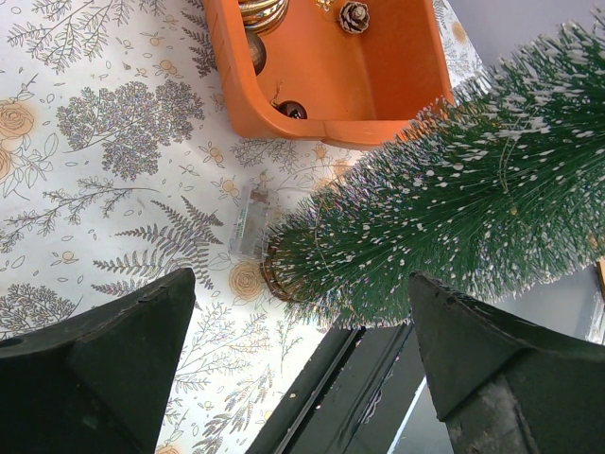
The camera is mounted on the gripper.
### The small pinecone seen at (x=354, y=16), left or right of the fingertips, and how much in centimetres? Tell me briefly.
Around 6.3 centimetres to the right.

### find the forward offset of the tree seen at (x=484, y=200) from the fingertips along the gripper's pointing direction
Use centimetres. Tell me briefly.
Roughly 2.9 centimetres ahead of the tips.

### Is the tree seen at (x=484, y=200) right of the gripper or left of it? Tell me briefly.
I'd say right.

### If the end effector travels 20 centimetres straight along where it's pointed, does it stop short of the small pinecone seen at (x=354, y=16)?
Yep

